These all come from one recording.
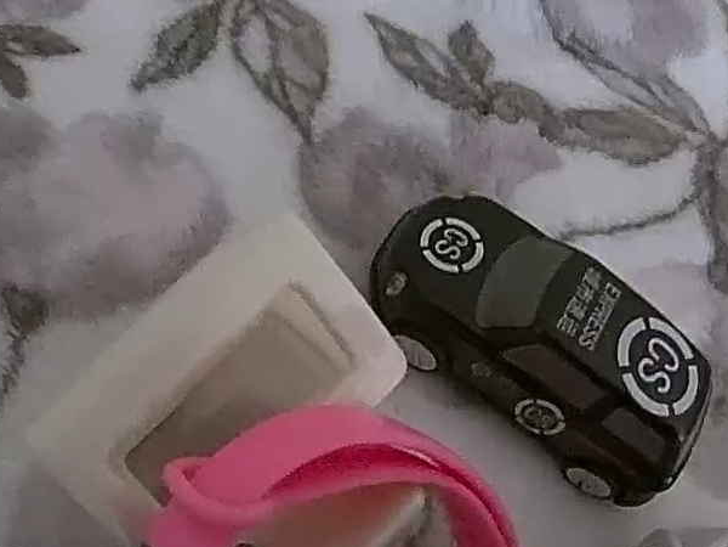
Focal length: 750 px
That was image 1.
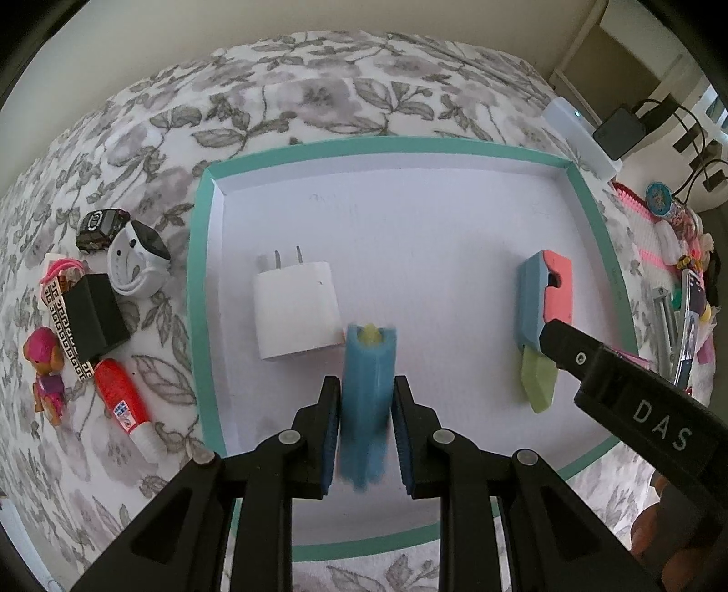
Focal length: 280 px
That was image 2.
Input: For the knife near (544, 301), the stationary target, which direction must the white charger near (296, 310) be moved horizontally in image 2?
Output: right
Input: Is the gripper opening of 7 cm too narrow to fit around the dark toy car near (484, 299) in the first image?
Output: Nope.
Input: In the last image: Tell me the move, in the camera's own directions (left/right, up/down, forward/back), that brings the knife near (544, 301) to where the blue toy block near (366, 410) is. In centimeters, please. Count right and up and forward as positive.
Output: -11.0, -4.6, -3.9
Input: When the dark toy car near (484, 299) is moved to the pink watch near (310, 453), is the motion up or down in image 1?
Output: down
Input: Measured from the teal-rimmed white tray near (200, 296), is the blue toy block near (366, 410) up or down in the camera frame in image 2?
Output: down
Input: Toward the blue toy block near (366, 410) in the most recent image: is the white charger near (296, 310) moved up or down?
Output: down
